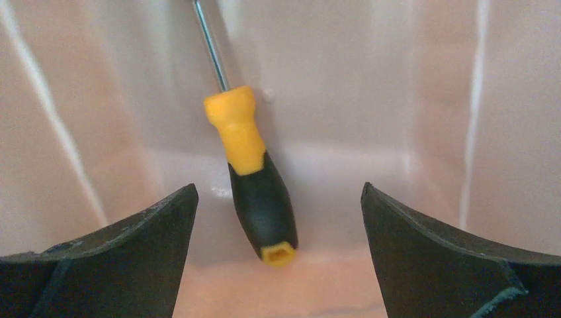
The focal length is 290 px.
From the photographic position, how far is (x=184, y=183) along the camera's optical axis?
0.177m

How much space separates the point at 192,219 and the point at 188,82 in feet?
0.237

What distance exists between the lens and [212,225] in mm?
191

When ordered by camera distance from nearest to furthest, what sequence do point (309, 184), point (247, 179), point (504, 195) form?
point (504, 195) → point (247, 179) → point (309, 184)

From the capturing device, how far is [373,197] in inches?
5.11

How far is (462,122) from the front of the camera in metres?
0.139

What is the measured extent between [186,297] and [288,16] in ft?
0.631

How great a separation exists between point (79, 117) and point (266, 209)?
0.336ft

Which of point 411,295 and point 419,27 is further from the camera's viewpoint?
point 419,27

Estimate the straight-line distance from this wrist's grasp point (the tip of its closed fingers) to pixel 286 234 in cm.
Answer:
3.6

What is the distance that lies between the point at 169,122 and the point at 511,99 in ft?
0.533

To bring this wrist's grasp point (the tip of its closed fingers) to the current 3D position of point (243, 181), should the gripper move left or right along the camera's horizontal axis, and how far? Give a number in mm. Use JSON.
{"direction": "left", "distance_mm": 20}

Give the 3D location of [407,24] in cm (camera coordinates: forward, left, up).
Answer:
(14.4, -6.3, 6.8)

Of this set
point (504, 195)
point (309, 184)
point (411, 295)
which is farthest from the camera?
point (309, 184)

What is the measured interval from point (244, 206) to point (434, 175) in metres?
0.113

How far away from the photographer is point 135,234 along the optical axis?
8.7 centimetres

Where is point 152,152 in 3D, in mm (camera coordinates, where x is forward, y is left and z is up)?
(165, 76, 4)

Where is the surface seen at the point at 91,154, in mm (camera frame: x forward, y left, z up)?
(136, 92, 2)

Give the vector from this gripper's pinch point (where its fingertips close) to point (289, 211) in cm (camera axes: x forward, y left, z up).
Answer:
(2.4, -0.6, -1.5)

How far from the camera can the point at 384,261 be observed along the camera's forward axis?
11.5 cm

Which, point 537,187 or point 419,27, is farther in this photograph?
point 419,27

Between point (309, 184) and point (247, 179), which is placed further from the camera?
point (309, 184)

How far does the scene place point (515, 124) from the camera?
113 mm

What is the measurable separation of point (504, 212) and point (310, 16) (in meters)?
0.128

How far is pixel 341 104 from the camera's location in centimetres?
16.0

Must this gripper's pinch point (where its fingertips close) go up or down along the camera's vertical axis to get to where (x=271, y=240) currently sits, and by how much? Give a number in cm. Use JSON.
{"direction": "down", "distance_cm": 3.1}

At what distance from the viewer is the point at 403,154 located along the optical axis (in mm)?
174
